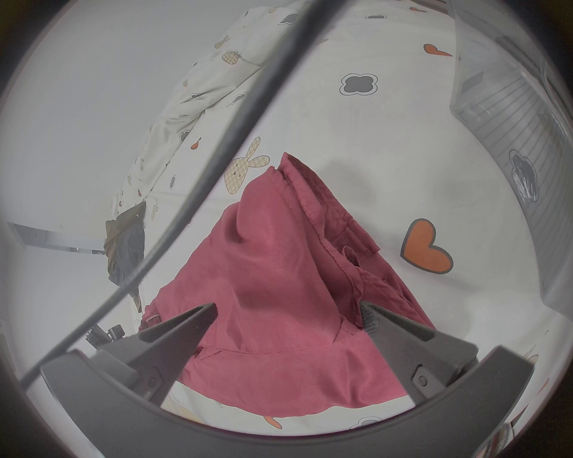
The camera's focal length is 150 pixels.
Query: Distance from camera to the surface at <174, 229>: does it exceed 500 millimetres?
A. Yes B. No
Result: B
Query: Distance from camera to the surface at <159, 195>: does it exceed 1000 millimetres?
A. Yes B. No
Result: B
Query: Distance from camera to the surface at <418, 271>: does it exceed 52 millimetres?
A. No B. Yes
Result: B
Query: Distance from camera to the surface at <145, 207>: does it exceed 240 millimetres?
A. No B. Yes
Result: B
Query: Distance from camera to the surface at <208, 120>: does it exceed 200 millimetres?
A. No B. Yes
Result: B
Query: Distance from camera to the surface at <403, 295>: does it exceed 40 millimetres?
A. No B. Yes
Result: B
